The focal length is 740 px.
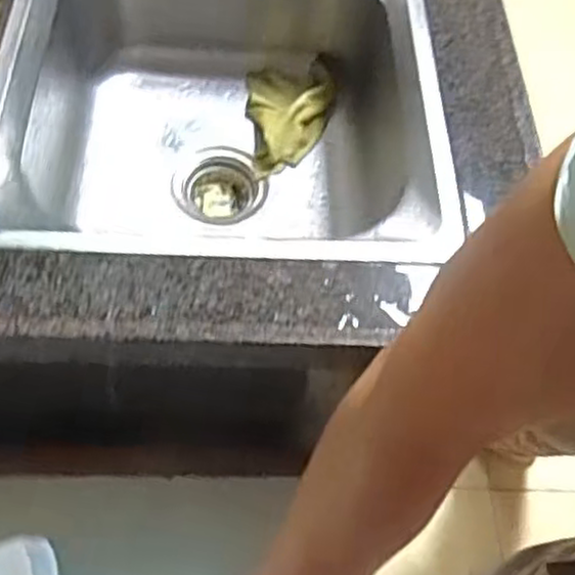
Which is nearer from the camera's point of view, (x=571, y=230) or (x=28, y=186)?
(x=571, y=230)

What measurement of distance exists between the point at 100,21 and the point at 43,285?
15.81 inches

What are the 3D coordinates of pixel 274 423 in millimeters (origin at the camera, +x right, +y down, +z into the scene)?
(-13, 128, 749)

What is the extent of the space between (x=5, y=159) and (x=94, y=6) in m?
0.275

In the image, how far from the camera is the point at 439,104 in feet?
2.155

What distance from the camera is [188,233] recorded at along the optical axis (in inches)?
32.17

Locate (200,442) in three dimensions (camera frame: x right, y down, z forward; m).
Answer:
(-0.088, 0.150, 0.762)

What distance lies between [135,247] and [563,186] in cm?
58.1

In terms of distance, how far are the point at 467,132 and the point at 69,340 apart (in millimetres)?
371

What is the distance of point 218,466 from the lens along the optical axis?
30.20 inches

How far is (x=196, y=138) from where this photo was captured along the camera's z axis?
85.1cm

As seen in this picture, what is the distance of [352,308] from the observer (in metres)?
0.546

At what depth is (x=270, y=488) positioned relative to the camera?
0.766 metres

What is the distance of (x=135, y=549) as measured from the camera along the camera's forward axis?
770mm

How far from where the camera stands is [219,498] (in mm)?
770

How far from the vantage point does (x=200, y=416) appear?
755mm

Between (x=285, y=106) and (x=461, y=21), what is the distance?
24.4 centimetres

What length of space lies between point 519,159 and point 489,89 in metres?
0.081

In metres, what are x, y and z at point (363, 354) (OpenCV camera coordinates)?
(0.054, 0.045, 0.541)
